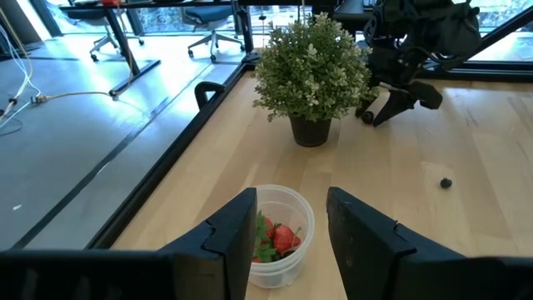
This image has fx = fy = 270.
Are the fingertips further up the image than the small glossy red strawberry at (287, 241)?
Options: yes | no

yes

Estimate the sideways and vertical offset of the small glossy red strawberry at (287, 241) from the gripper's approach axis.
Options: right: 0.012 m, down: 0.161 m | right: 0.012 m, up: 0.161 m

right: 0.012 m, down: 0.161 m

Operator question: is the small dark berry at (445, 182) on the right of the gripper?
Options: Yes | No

Yes

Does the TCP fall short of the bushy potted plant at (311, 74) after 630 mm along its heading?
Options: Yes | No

No

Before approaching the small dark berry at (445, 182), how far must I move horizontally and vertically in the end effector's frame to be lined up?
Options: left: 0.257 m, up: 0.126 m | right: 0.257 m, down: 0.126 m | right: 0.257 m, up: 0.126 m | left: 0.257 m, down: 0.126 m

right: 0.257 m, down: 0.126 m

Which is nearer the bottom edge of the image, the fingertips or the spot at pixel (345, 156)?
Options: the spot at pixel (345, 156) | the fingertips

the fingertips

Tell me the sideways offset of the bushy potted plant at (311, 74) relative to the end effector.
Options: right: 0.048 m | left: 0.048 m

right: 0.048 m

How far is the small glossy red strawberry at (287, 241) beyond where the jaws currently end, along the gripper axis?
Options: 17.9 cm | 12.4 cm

17.9 cm

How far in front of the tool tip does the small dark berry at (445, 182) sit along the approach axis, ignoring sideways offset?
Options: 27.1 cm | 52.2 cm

27.1 cm

